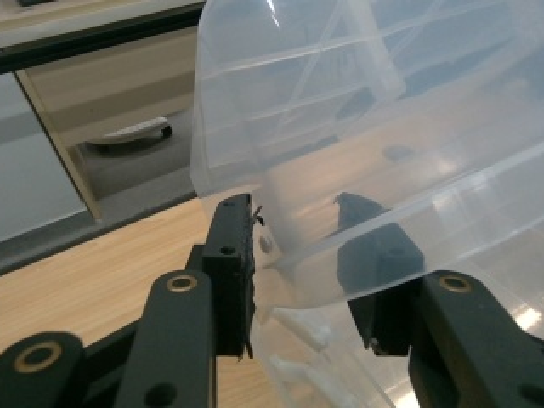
Depth of pixel <87, 317> from the viewer, in millimetres?

359

Depth of pixel <46, 322> from the viewer, in millimetres?

358

Depth of pixel <0, 31> from the viewer, in millimetres?

1008

Depth of pixel <12, 38> from the viewer, in millimetres?

1024

Depth of pixel <130, 237> from the viewer, in millimetres?

444

